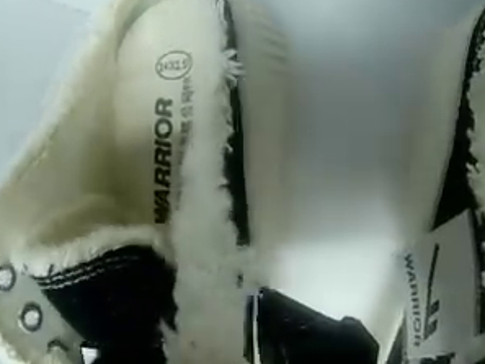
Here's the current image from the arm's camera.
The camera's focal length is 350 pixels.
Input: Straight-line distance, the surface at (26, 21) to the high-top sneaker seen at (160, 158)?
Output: 10 centimeters
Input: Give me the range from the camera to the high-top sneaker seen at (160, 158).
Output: 13 centimeters
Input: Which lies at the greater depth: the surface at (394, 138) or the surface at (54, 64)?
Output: the surface at (54, 64)
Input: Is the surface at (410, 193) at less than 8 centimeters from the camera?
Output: no
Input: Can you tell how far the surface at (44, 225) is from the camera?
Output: 10 centimeters
